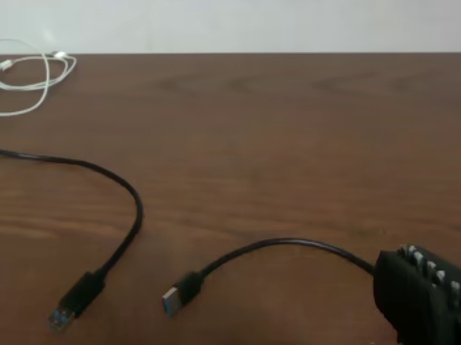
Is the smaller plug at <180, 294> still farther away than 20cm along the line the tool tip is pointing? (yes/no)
No
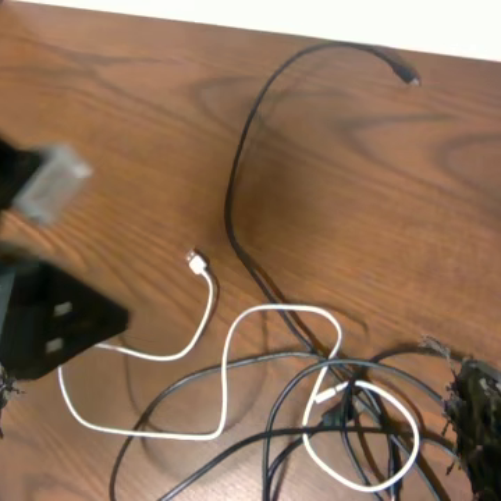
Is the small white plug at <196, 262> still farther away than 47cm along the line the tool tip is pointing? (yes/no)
No
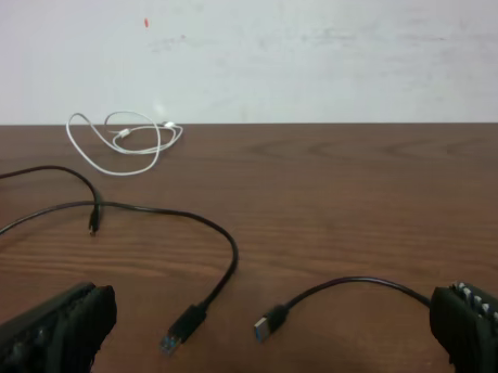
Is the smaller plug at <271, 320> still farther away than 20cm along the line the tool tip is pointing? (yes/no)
No
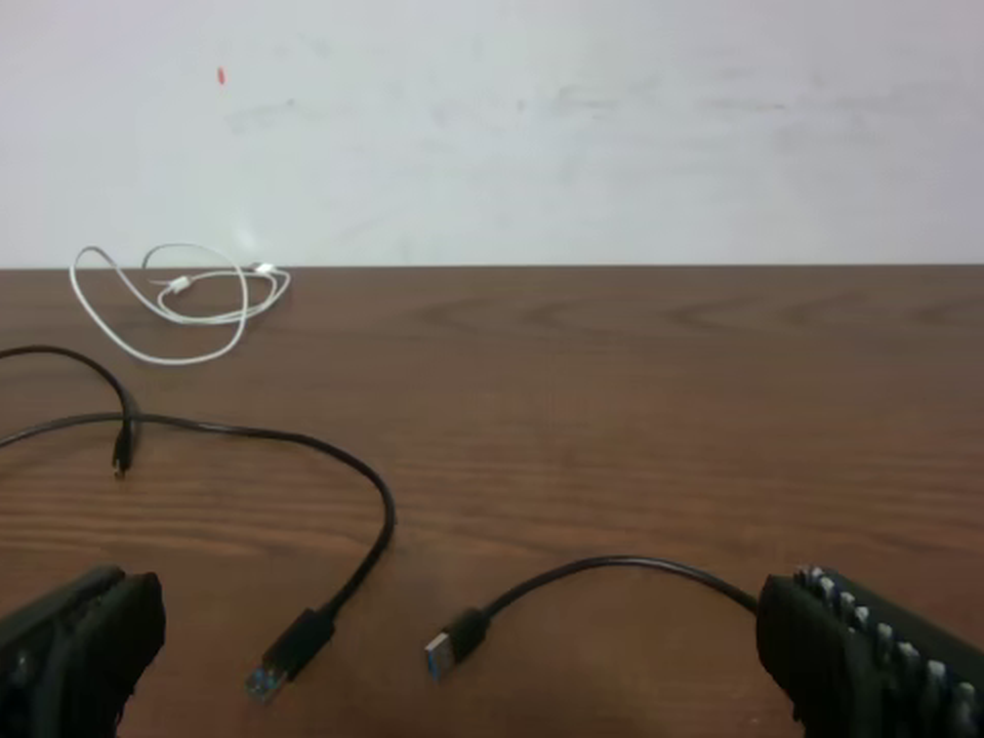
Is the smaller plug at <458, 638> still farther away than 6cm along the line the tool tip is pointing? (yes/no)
Yes
